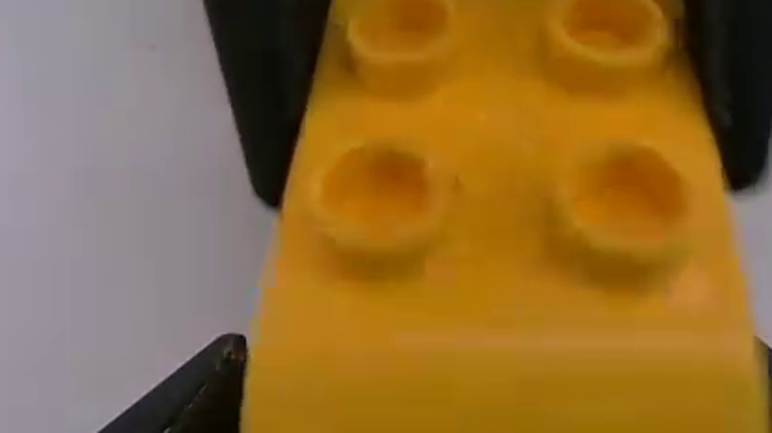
1. Are my fingertips within 2.7 centimetres of the yellow block near (506, 361)? Reply YES or NO.
NO
